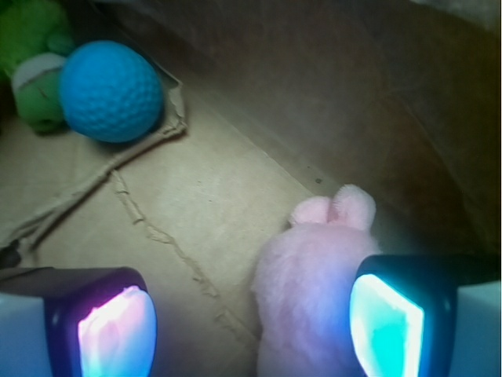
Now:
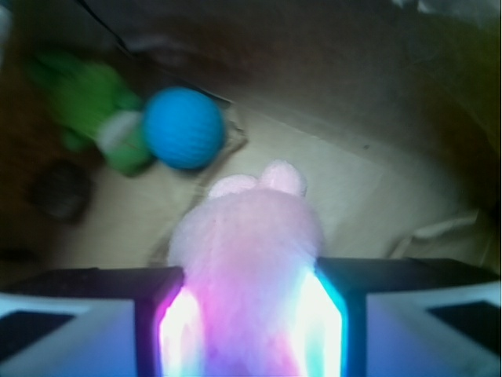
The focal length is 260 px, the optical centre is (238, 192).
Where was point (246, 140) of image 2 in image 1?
[185, 133]
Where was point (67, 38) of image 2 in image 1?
out of view
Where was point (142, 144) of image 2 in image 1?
[57, 96]
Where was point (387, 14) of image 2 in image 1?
[374, 20]
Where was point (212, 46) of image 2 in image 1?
[181, 20]
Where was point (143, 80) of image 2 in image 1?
[99, 37]
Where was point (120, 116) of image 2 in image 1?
[44, 58]
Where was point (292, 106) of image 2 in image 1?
[251, 113]
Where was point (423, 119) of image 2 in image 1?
[388, 166]
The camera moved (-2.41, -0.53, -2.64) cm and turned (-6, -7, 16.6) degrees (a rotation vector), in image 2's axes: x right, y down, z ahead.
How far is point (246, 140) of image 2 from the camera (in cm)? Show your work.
Match in image 1: (185, 133)
Lens distortion: small
Corrected for the turn = (185, 133) rotated by (6, 7, -16.6) degrees = (198, 119)
Parallax in x = 198 - 246 = -48 px
Pixels from centre = 198 - 238 = -40 px
Depth = (focal length * move right - pixels from centre * move ahead) / parallax = (260 * (-2.41) - (-40) * (-2.64)) / (-48) = (-626.6 - 105.6) / (-48) = -732.2 / (-48) = 15.3 cm
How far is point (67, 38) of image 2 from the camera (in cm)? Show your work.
Match in image 1: out of view, so can't triangulate
Estimated depth ~ 12.2 cm
